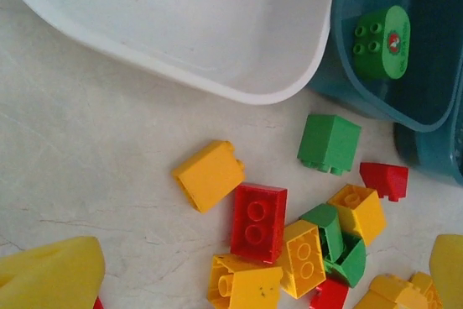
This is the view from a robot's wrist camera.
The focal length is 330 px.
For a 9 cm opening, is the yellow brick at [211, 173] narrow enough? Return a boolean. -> True
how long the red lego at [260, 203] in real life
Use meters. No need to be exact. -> Maybe 0.05 m.
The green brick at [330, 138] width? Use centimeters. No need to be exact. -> Close to 4 cm.
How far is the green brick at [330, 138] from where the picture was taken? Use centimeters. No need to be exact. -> About 25 cm from the camera.
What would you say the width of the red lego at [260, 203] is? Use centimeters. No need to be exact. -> roughly 3 cm
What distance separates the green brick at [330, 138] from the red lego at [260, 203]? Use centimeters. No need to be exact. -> Roughly 7 cm in a straight line.
